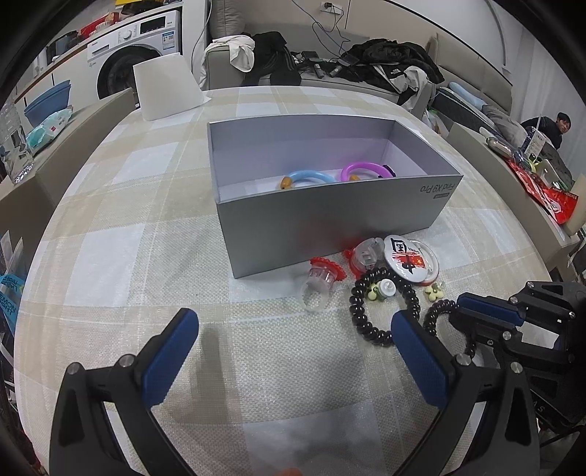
If you measured straight from point (250, 203) to the box seen at (330, 205) with a ruler, what would you get? A rough figure will do. Tell me briefly. Roughly 4 centimeters.
Give me the depth of the box seen at (330, 205). A rough figure will do. Tell me briefly. Roughly 11 centimeters.
What's the distance to point (250, 203) from the camera position? A rough figure will do. Tell me briefly. About 9 centimeters from the camera.
Point (443, 165) is how far from the camera? A rough figure will do. Tell me briefly. 15 centimeters.
How far back from the lens is point (123, 285)? A rough figure will do. Tell me briefly. It's about 12 centimeters away.
How far is point (471, 252) from where the picture was taken? A rough figure will do. Tell me briefly. Around 17 centimeters.
How much further from the lens than point (345, 424) is point (374, 352)? A rough figure will do. Tell me briefly. About 3 centimeters further away.
Point (123, 285) and point (374, 352): distance? A rough figure will do. Tell me briefly. About 17 centimeters apart.
